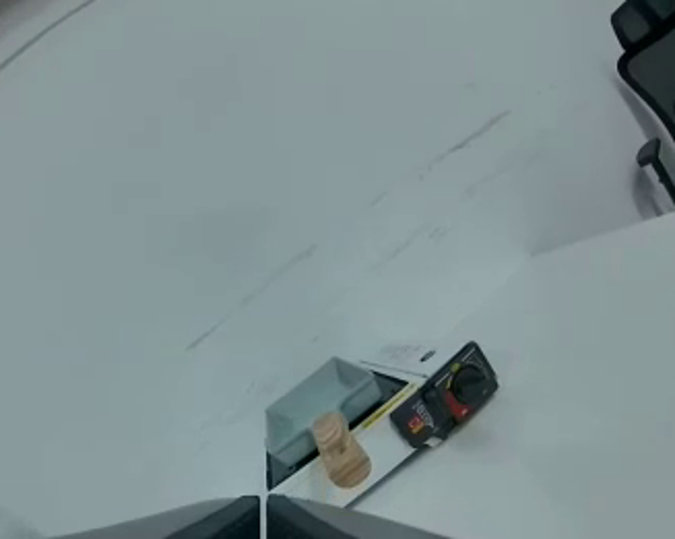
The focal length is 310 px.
How far off is the spot at pixel <366, 337> from whoever took this picture? (Unit: cm) Leave out the unit. Answer: 63.1
Looking at this photo, what's the depth of the spot at pixel <275, 77>? (Unit: cm) Leave out the unit. Answer: 73.3
Looking at this photo, would you say the spot at pixel <512, 409> is nearer to the camera than the spot at pixel <298, 337>? (yes/no) Answer: yes
How far does the camera sit from the spot at pixel <312, 312>? (Unit: cm) Leave out the unit. Answer: 61.7
Looking at this photo, what's the depth of the spot at pixel <281, 122>? (Unit: cm) Leave out the unit. Answer: 70.2
